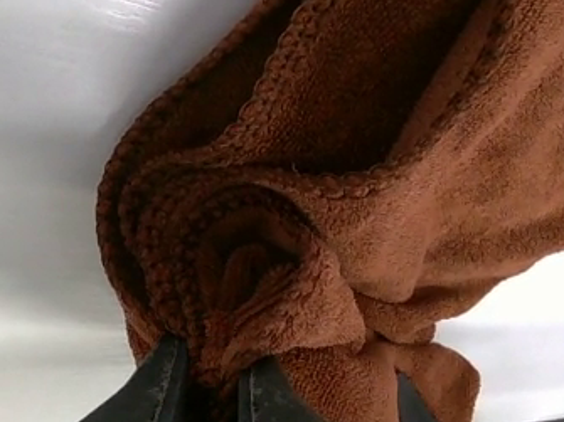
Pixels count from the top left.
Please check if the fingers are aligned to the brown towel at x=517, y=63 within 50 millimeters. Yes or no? No
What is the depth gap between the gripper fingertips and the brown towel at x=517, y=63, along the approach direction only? About 3.3 centimeters, forward only.
